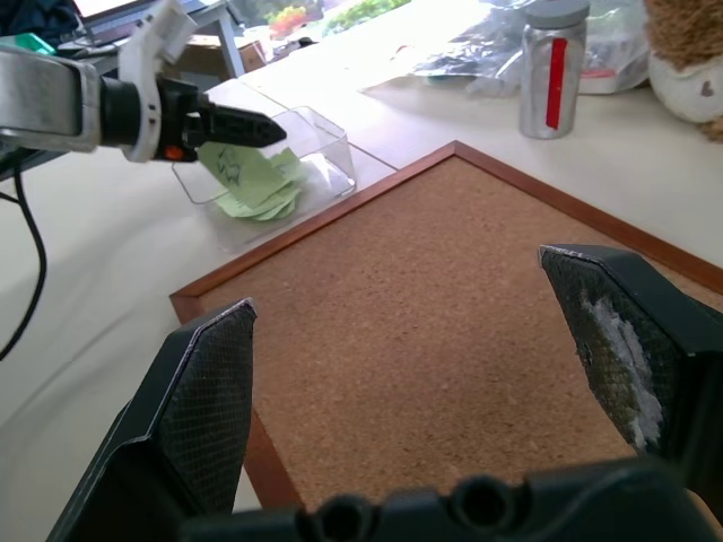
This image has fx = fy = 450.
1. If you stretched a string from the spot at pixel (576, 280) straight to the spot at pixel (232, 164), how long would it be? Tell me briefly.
About 34.9 centimeters, straight-line.
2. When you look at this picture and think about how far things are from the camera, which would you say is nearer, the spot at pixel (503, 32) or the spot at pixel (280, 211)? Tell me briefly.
The spot at pixel (280, 211), I think.
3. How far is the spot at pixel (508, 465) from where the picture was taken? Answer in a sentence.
That's 21.9 centimeters.
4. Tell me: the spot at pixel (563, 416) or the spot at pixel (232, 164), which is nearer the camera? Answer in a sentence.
The spot at pixel (563, 416) sits closer.
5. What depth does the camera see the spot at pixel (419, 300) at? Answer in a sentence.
It's about 30.0 centimeters away.
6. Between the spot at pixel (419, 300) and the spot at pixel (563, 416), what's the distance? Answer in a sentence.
They're about 11.0 centimeters apart.
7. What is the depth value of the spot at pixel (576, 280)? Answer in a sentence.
The camera is 8.4 centimeters from the spot at pixel (576, 280).
